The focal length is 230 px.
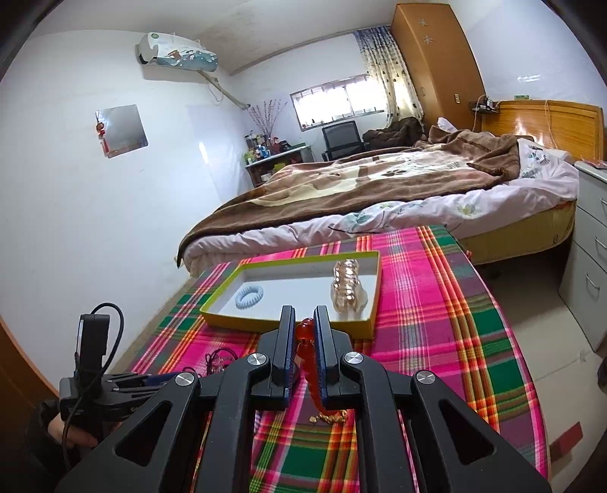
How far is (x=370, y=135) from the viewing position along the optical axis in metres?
2.223

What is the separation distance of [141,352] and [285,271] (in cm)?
33.3

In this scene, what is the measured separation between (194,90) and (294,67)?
132.8 centimetres

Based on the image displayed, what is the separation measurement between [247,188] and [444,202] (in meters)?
2.350

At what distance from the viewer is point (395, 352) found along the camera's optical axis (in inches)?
8.84

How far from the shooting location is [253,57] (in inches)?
86.42

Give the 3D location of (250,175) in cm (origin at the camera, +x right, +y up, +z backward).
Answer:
(-63.4, 96.6, -270.5)

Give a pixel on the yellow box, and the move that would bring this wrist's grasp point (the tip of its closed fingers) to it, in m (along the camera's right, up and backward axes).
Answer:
(269,305), offset (-0.055, -0.046, -0.244)

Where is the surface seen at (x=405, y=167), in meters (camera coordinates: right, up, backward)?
(0.574, 0.484, -1.138)

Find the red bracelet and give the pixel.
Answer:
[308,357]

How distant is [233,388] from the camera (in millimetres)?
61

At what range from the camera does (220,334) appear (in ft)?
1.124

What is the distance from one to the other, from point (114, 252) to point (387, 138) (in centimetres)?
260.2

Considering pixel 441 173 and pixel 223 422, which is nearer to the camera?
pixel 223 422

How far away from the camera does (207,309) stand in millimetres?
378

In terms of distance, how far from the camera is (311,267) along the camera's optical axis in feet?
1.352

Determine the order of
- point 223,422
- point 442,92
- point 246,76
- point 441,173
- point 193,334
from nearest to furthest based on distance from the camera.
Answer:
point 223,422, point 193,334, point 441,173, point 442,92, point 246,76

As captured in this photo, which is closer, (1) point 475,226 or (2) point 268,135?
(1) point 475,226

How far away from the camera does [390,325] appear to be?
26.2cm
